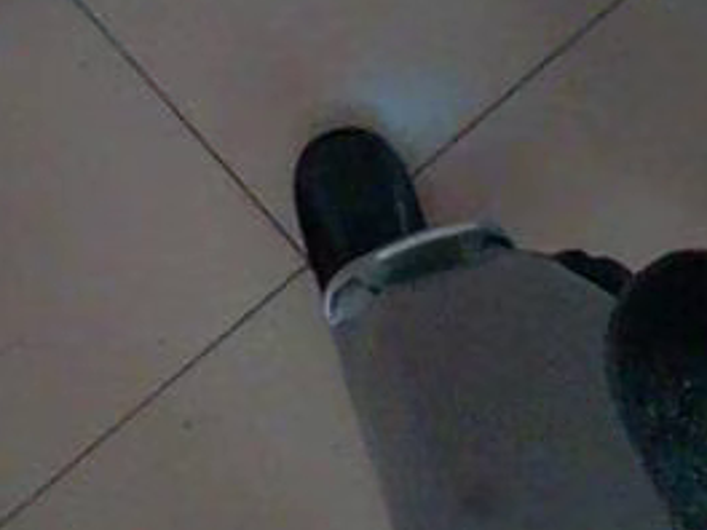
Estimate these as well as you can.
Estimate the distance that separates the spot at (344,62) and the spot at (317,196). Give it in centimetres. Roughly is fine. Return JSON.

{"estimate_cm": 8}

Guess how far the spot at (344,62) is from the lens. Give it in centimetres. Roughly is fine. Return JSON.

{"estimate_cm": 64}

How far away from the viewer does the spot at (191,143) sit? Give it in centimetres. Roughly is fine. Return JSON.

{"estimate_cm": 64}

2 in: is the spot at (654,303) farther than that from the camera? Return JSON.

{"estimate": true}

